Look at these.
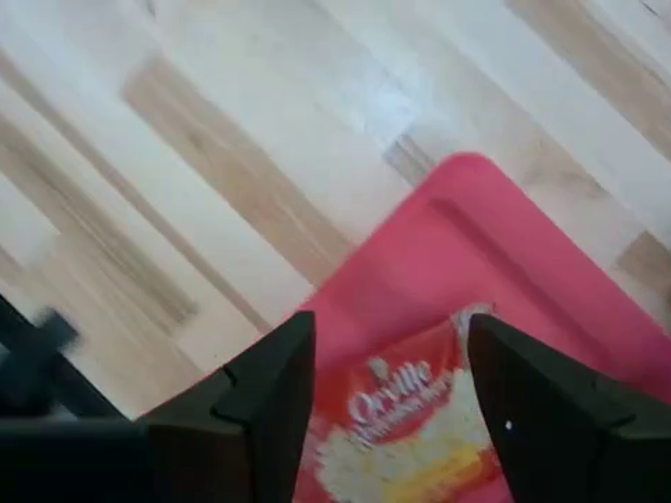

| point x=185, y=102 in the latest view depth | 296 millimetres |
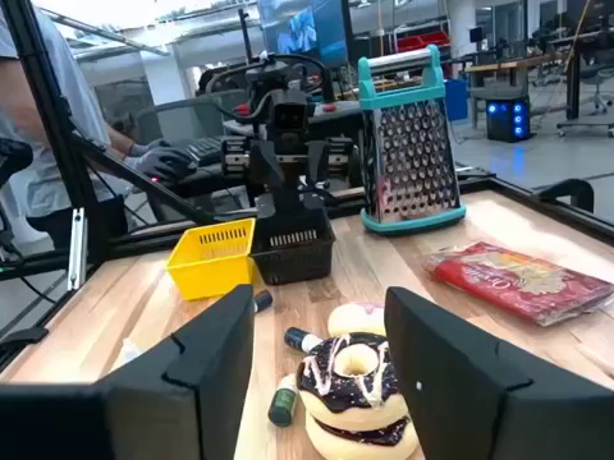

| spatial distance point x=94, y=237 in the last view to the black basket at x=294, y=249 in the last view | 428 millimetres |
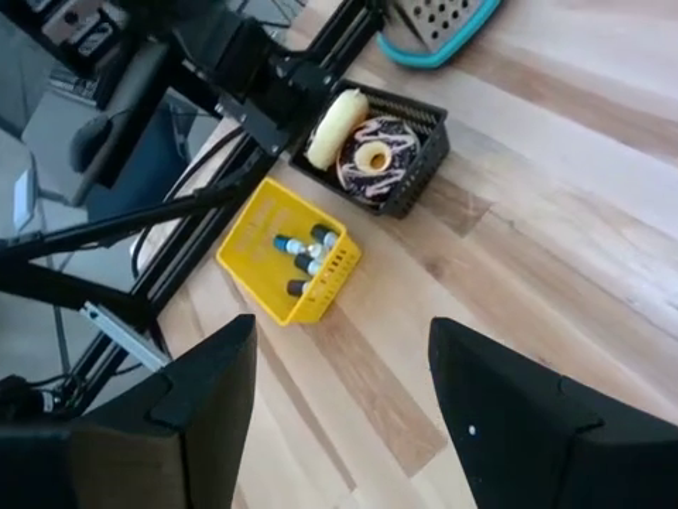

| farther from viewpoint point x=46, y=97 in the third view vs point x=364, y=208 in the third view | point x=46, y=97 in the third view |
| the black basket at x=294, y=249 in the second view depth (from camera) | 526 millimetres |
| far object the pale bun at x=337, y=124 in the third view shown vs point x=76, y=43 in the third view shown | the pale bun at x=337, y=124 in the third view shown |
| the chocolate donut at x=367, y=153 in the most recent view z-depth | 450 millimetres |
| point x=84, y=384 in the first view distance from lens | 290 millimetres |
